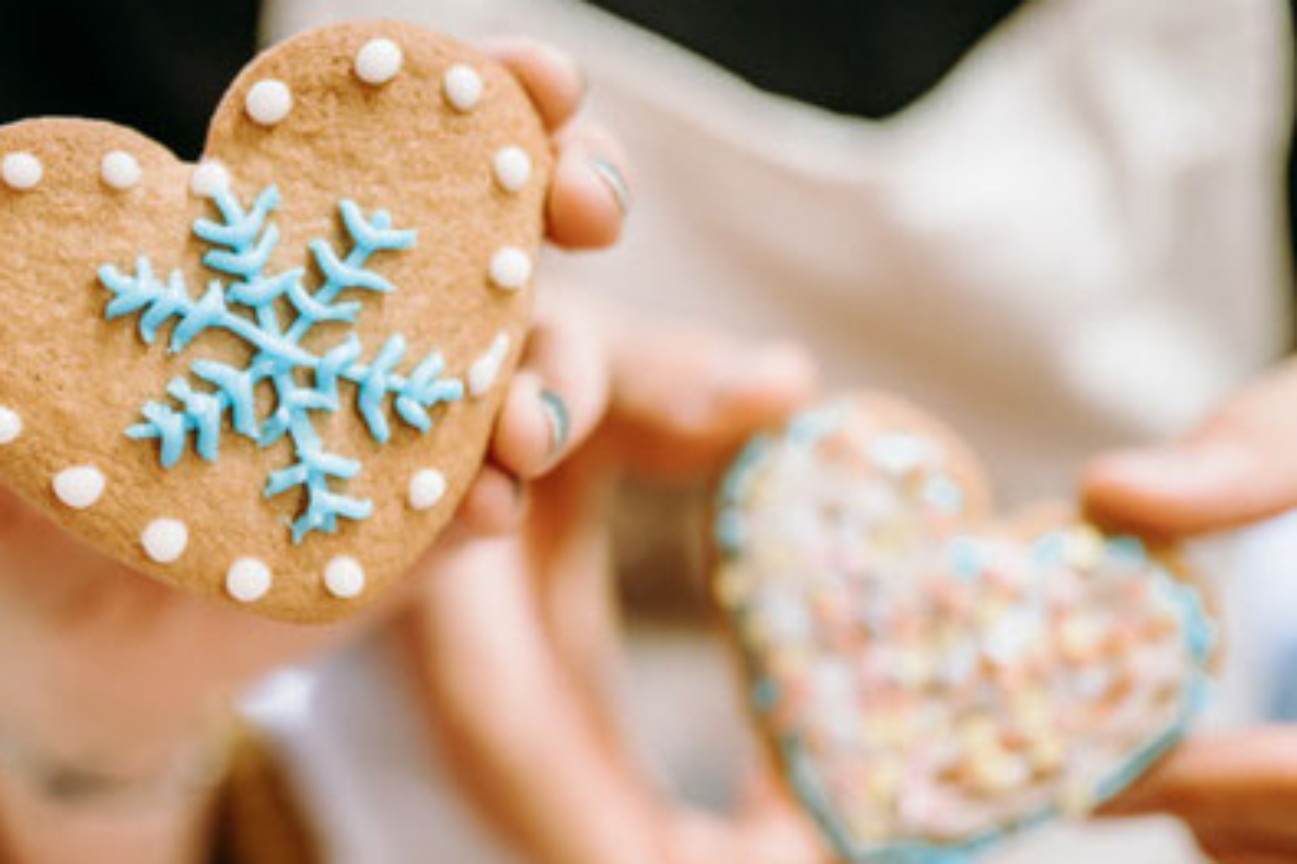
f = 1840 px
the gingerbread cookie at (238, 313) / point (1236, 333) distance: 23.4 centimetres
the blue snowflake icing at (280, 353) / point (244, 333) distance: 0.6 centimetres
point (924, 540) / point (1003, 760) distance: 4.0 centimetres
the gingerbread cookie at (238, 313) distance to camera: 25.9 centimetres
